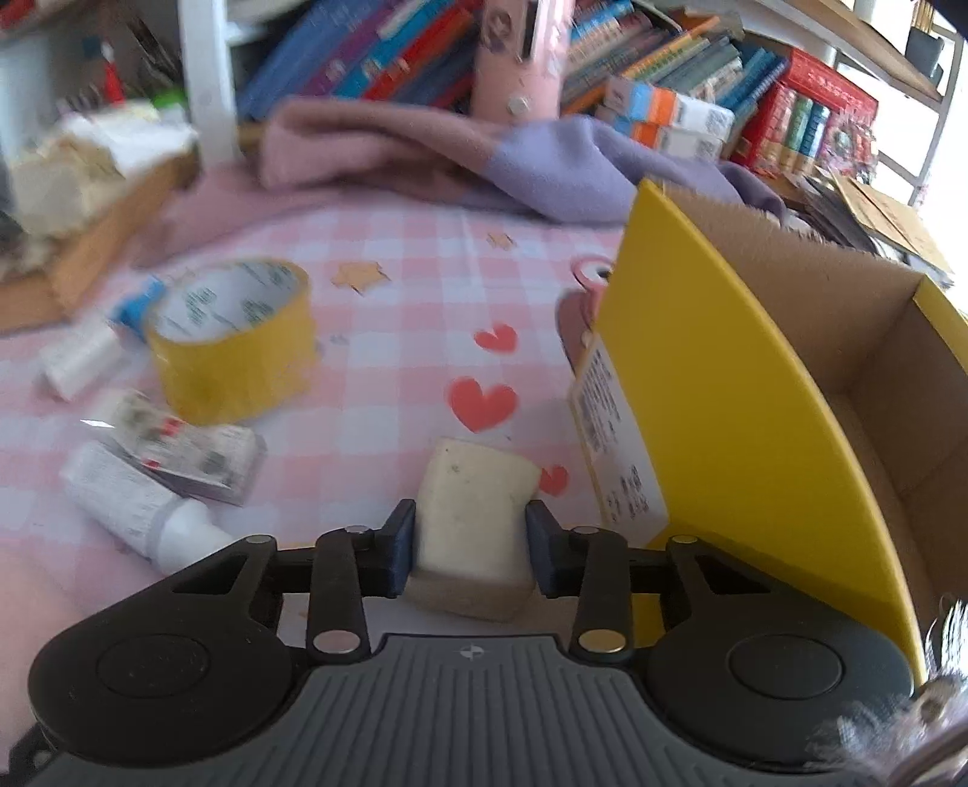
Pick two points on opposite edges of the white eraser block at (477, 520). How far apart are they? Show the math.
Physical size ~ 5.4 cm
Opposite edges: (466, 616), (486, 446)
Size in pixels = sqrt((486 - 466)**2 + (616 - 446)**2) = 171 px
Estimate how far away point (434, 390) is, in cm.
21.9
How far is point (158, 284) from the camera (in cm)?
24.2
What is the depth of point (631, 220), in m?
0.147
